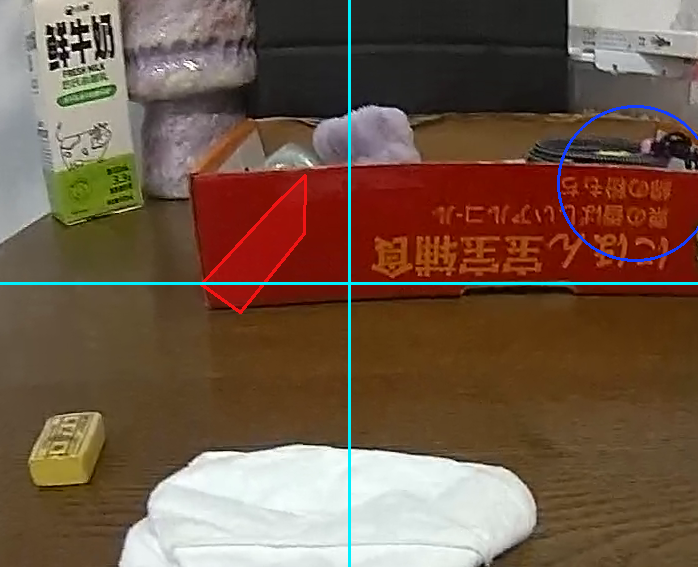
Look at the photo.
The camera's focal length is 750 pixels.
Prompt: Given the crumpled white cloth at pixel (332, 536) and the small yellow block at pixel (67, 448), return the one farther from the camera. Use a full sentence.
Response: Of the crumpled white cloth at pixel (332, 536) and the small yellow block at pixel (67, 448), the more remote from the camera is the small yellow block.

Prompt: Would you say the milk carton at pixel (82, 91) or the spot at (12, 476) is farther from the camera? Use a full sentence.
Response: Comparing how far the milk carton at pixel (82, 91) and the spot at (12, 476) are from the camera, the farther is the milk carton at pixel (82, 91).

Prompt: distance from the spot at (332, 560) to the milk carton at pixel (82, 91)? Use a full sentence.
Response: The distance separating the spot at (332, 560) and the milk carton at pixel (82, 91) is roughly 521mm.

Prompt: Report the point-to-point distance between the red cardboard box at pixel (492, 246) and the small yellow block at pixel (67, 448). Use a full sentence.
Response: The distance separating the red cardboard box at pixel (492, 246) and the small yellow block at pixel (67, 448) is roughly 225mm.

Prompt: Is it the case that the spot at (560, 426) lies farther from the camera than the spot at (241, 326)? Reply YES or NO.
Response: NO

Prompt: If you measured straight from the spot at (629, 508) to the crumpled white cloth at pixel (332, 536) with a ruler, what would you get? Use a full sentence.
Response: The vector from the spot at (629, 508) to the crumpled white cloth at pixel (332, 536) has a length of 94mm.

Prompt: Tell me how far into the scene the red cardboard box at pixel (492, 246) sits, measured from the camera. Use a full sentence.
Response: The distance from the camera to the red cardboard box at pixel (492, 246) is 370mm.

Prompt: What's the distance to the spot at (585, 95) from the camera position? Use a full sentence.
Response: The distance from the camera to the spot at (585, 95) comes out to 608mm.

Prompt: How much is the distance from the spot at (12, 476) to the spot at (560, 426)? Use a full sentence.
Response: From the spot at (12, 476) to the spot at (560, 426) it is 202mm.

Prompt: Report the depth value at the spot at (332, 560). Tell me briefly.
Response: The camera is separated from the spot at (332, 560) by 178mm.

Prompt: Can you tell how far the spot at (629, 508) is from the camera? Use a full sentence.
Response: From the look of it, the spot at (629, 508) is 210mm from the camera.

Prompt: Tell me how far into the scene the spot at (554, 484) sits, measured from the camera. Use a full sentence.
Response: From the look of it, the spot at (554, 484) is 225mm from the camera.

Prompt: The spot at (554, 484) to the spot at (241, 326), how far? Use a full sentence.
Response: The spot at (554, 484) and the spot at (241, 326) sit about 187mm from each other.

